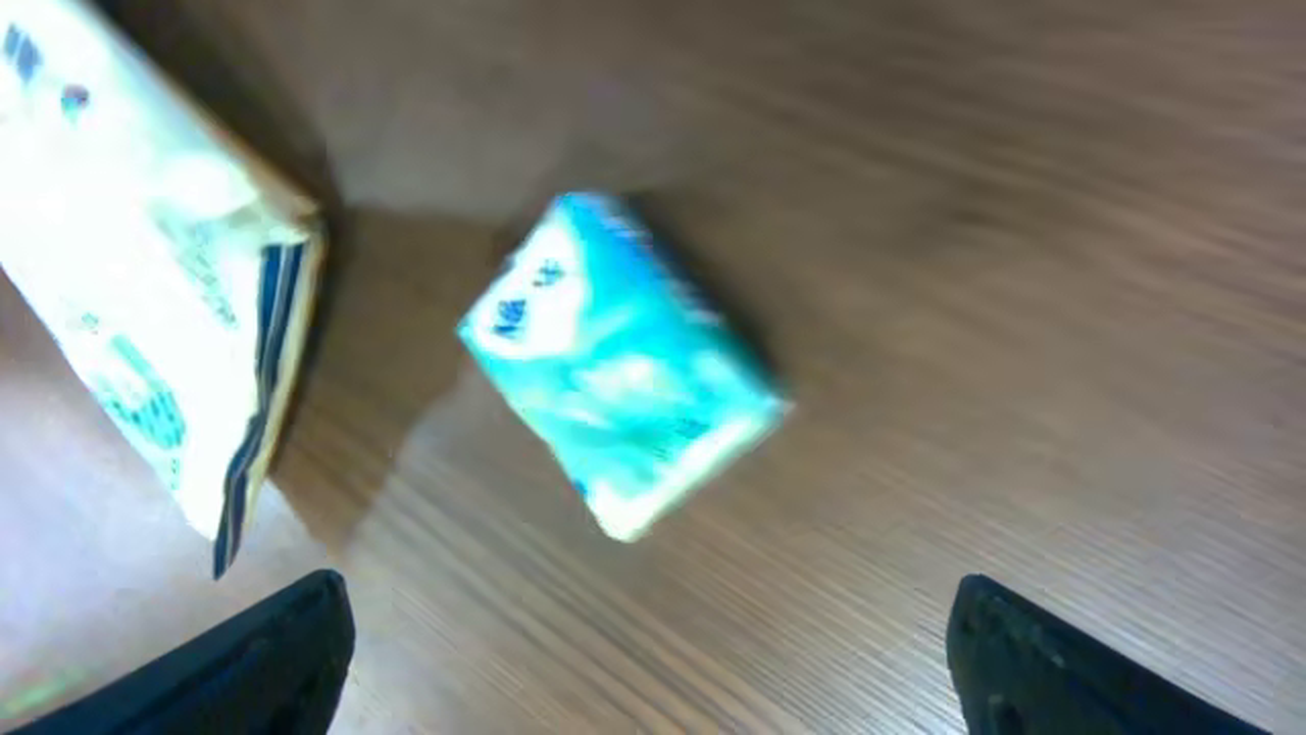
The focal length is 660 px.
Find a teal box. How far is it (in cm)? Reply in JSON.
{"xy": [623, 390], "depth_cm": 16.9}
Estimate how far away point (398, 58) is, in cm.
22.1
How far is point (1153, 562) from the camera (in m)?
0.14
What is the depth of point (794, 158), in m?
0.17
